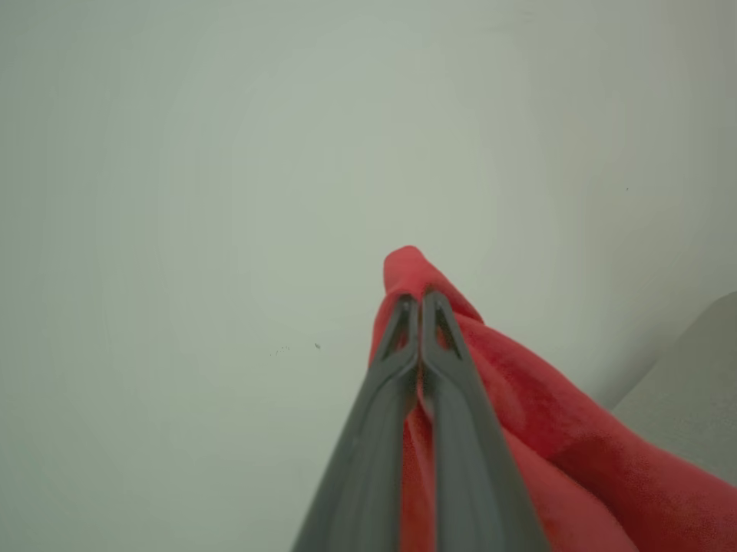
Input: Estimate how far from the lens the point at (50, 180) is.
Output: It's about 12.9 inches away.
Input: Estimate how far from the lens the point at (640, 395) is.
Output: It's about 18.6 inches away.
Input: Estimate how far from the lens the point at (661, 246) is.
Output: It's about 26.4 inches away.
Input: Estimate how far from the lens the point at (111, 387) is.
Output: It's about 13.9 inches away.
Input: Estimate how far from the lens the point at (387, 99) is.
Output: It's about 17.5 inches away.
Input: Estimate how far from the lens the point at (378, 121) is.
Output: It's about 17.5 inches away.
